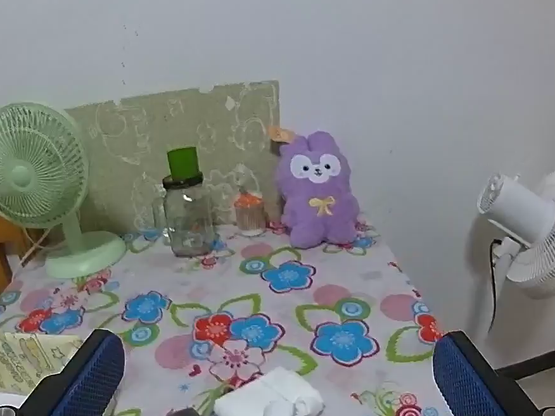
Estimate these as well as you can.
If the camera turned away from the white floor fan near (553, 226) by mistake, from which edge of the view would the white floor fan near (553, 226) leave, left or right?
right
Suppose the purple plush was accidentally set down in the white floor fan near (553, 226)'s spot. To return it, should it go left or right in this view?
left
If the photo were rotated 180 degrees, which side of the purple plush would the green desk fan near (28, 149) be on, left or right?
right
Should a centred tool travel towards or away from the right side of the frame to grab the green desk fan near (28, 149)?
away from
